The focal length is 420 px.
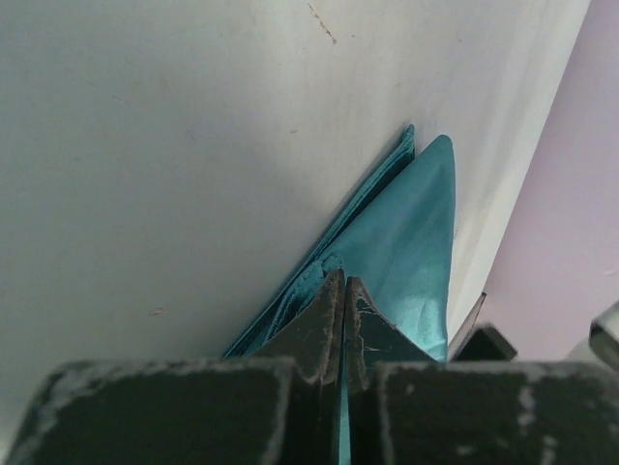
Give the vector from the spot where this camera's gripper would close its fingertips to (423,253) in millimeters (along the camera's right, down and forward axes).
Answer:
(47, -7, 65)

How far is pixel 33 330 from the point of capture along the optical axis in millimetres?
74

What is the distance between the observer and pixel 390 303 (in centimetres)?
20.5

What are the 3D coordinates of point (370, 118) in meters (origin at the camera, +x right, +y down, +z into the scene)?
(0.021, -0.039, 0.140)

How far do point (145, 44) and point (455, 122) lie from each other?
0.594 feet

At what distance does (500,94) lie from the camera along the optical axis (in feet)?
0.893

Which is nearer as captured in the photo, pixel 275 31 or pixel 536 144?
pixel 275 31

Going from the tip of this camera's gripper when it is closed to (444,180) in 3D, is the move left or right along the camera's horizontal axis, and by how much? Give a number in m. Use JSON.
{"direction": "right", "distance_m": 0.053}

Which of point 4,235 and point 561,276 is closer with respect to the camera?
point 4,235

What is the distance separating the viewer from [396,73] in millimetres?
142

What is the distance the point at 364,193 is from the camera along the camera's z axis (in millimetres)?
156

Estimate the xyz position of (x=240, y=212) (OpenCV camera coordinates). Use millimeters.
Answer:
(-17, -5, 105)

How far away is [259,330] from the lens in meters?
0.132

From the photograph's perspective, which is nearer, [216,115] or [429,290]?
[216,115]

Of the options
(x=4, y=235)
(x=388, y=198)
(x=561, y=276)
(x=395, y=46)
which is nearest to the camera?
(x=4, y=235)

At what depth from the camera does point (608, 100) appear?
513mm

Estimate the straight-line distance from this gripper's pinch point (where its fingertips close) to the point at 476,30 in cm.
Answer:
13.7

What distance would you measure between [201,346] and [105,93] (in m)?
0.069

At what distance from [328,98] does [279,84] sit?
22mm

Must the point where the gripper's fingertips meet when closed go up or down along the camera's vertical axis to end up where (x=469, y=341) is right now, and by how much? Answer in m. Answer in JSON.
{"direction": "down", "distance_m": 0.034}

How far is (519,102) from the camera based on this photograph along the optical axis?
340 mm

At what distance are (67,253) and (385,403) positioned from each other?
0.063 meters

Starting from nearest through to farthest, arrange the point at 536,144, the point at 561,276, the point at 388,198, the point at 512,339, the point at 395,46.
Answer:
the point at 395,46 → the point at 388,198 → the point at 536,144 → the point at 561,276 → the point at 512,339

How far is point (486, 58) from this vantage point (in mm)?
218

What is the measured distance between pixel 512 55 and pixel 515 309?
58.4 centimetres

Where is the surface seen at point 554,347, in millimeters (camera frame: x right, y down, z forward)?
(439, 206, 701)
